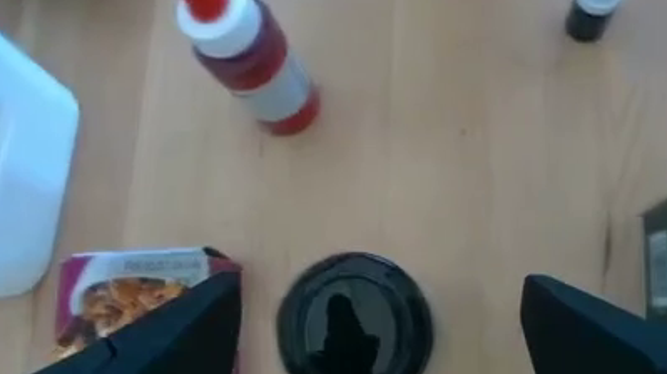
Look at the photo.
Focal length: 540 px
From the camera, how far is the black-lidded jar near (355, 333)?
14.8 cm, roughly.
To line the hand up with the black-lidded jar near (355, 333), how far left or right, and how far up or down?
You'd go 0.3 cm left and 2.9 cm down.
If the hand keeps moving straight where it points, how far until the fingertips are level with the printed packet near (132, 298)?
About 11.1 cm, forward only.
Determine the lateral and vertical displacement of the end effector required to align it with the printed packet near (132, 298) in the tool frame.
Jog 9.6 cm left and 6.5 cm down.
